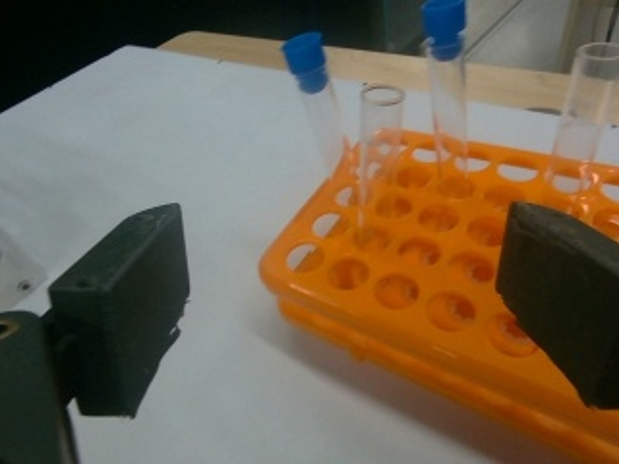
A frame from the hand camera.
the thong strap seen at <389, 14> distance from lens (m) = not found
the spot at <416, 290> distance from viewpoint (m) = 0.167
